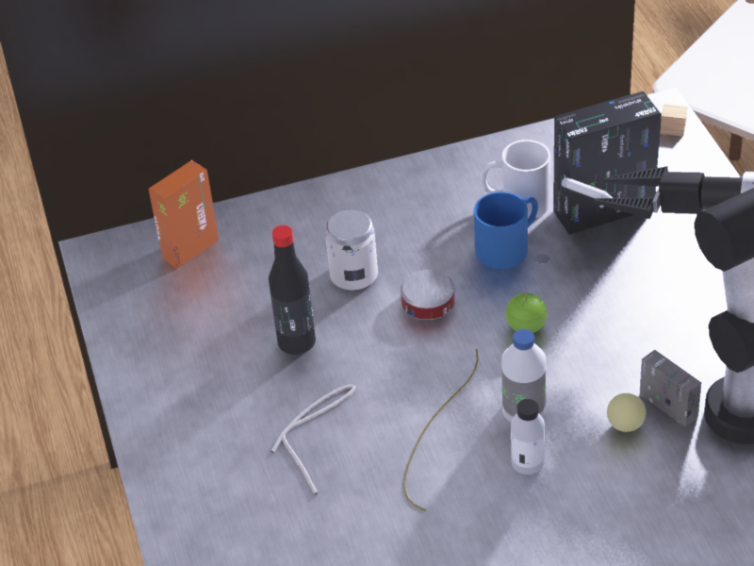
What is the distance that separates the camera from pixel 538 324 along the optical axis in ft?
8.82

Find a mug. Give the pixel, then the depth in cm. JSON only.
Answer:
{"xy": [502, 228], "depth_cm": 276.5}

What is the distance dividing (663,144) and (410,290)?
571mm

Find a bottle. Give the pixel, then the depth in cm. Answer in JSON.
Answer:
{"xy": [523, 374], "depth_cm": 251.1}

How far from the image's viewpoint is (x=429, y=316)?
2.74 m

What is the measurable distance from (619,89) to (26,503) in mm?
1466

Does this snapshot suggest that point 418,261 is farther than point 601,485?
Yes

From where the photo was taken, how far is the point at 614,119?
2.76 metres

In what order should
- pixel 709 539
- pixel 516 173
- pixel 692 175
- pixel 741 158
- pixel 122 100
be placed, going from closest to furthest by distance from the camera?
pixel 709 539 < pixel 692 175 < pixel 516 173 < pixel 122 100 < pixel 741 158

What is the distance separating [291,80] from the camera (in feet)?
10.28

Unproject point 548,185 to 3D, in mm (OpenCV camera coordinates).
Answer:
(281, -160, 2881)

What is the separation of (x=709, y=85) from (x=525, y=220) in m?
1.10

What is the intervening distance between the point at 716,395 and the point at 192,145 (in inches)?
43.45

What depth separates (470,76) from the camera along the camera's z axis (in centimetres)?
325.3

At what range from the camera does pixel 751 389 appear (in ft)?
8.15

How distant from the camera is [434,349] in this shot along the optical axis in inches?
106.63

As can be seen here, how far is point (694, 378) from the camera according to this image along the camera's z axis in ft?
8.30

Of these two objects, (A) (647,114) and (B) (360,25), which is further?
(B) (360,25)

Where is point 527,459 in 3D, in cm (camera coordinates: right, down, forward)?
(21.4, 25.1, 249.9)
